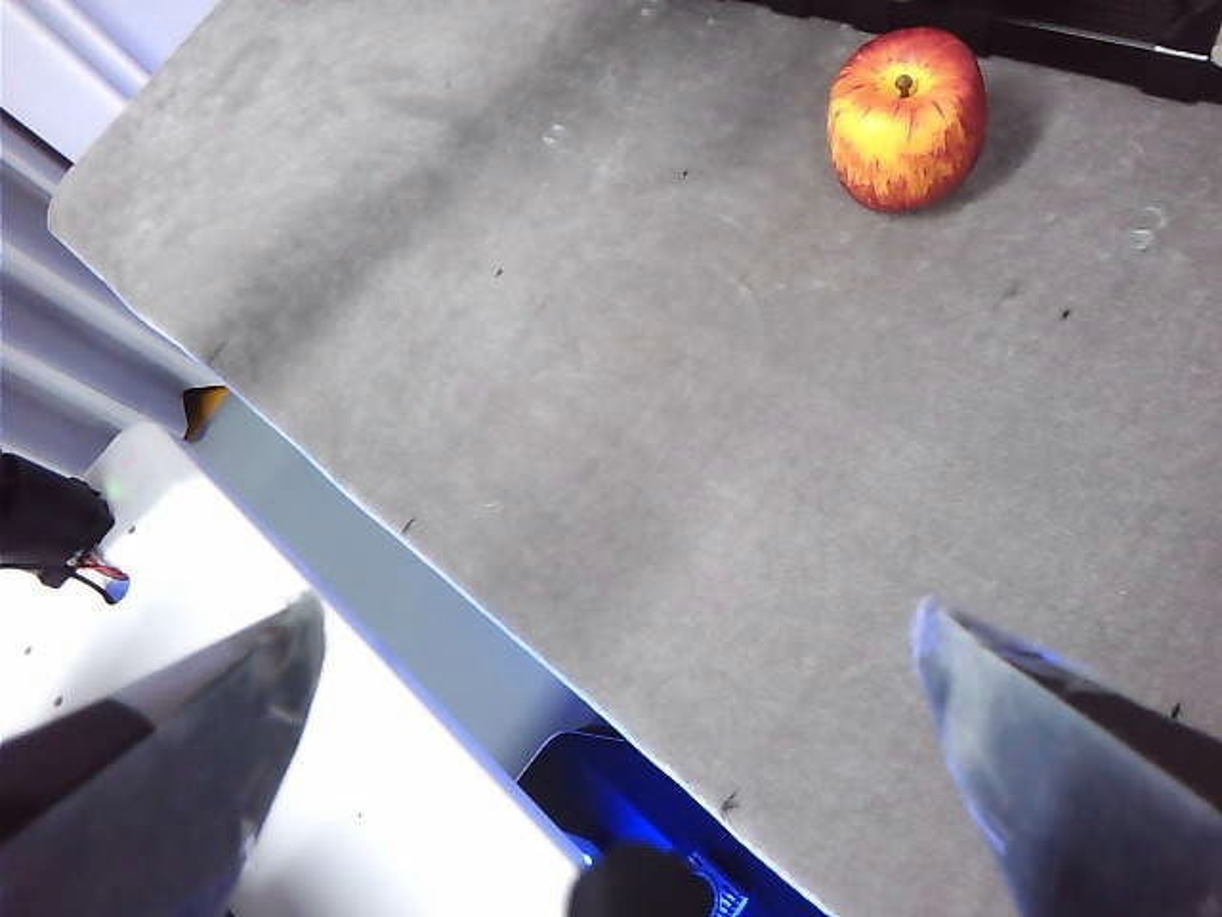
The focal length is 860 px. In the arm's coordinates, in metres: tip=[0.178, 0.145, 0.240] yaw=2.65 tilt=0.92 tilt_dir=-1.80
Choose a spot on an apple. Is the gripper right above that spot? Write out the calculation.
Apple: pixel (907, 117)
Going straight down, the gripper lands at: (820, 809)
Error right in the image ≈ 0.073 m
Error up in the image ≈ 0.262 m
Image right, in the arm's axes = (cos(yaw), sin(yaw)) = (cos(2.65), sin(2.65)) = (-0.882, 0.472)
Image up, in the arm's axes = (-sin(yaw), cos(yaw)) = (-0.472, -0.882)
Move = error right · image right + error up · image up = 0.073 · (-0.882, 0.472) + 0.262 · (-0.472, -0.882) = (-0.188, -0.197) m
Goal = tip + move = (0.178, 0.145) + (-0.188, -0.197) = (-0.010, -0.052) m
Distance to move = √((-0.188)² + (-0.197)²) = 0.272 m
Lined up (within 0.02 m)? 0.272 ≥ 0.02, so no
